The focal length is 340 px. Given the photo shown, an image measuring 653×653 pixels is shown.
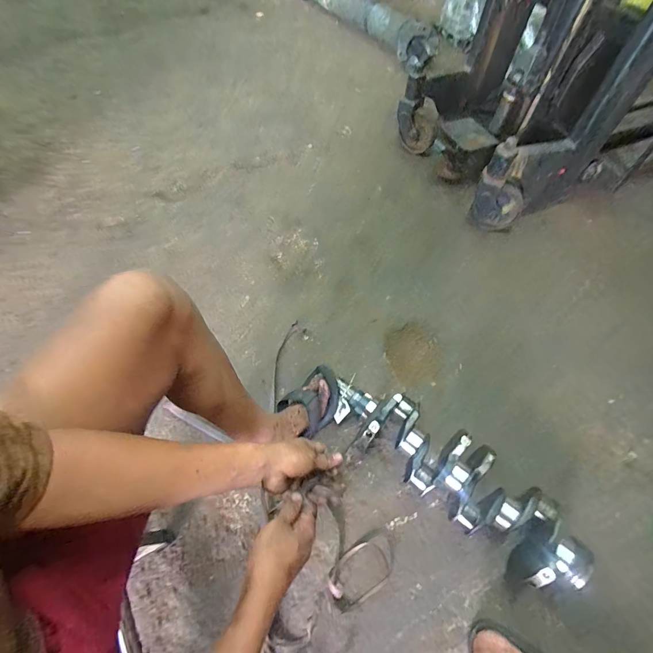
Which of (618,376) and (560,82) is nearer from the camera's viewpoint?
(618,376)

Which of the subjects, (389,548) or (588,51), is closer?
(389,548)

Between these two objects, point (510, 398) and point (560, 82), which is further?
point (560, 82)

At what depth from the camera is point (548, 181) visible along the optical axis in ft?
3.36

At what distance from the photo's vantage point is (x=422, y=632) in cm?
62.6

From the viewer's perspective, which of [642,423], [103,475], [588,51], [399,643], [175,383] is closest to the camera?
[103,475]

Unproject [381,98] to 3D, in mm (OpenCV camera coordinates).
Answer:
(242, -995, 1486)

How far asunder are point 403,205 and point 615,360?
2.498 ft

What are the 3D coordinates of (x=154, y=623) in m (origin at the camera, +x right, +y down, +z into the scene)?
(-0.322, 0.558, 0.638)

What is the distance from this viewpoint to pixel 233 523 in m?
0.72

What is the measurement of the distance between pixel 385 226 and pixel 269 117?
0.75m

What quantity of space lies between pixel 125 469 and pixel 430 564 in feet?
2.03

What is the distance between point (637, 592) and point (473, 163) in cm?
117.2

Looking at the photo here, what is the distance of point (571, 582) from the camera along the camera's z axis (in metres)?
0.58

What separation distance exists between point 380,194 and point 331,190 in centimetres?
17.9

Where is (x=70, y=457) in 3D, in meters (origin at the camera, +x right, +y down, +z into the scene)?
(-0.229, 0.117, 0.305)

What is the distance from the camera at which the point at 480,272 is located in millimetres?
1052

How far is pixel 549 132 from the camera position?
1.14 m

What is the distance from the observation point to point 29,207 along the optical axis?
1232 millimetres

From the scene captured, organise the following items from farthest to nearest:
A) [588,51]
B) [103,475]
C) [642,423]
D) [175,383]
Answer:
[588,51] > [642,423] > [175,383] > [103,475]

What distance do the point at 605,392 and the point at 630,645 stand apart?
1.628ft

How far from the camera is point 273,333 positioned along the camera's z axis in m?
0.93

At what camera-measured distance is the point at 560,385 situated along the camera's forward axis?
85.9 centimetres
